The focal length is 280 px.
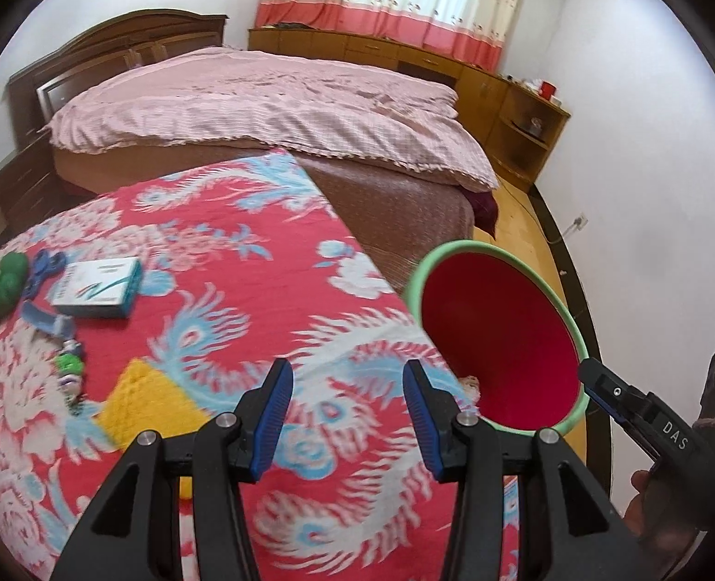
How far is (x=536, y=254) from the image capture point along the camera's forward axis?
4.516ft

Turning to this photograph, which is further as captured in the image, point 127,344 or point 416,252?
point 416,252

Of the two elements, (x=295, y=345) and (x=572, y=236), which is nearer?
(x=295, y=345)

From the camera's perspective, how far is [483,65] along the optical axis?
196.8 centimetres

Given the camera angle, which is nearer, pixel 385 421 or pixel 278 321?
pixel 385 421

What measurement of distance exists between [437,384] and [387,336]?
0.050 m

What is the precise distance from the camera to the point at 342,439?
0.499 ft

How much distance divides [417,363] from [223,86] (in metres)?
1.312

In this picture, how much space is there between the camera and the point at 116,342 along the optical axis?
5.96 inches

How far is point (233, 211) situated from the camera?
0.262m

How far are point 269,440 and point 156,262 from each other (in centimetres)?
20.8

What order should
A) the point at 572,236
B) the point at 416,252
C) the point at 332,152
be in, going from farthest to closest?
the point at 572,236 > the point at 416,252 > the point at 332,152

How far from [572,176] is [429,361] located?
1.903 m

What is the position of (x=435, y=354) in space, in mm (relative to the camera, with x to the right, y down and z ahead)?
(58, 47, 200)

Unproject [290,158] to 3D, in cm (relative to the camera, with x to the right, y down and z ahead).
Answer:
(-9.1, -18.2, 35.3)

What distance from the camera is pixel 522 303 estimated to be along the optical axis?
348 mm

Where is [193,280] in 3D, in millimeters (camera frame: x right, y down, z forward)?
(-132, -8, 201)

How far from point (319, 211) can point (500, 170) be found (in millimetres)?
2278

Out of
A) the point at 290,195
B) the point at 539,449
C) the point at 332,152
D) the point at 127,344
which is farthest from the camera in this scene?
the point at 332,152

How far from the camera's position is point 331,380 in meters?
0.175

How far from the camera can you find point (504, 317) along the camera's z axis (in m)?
0.374

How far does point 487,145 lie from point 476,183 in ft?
6.767

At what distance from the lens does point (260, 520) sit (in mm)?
111
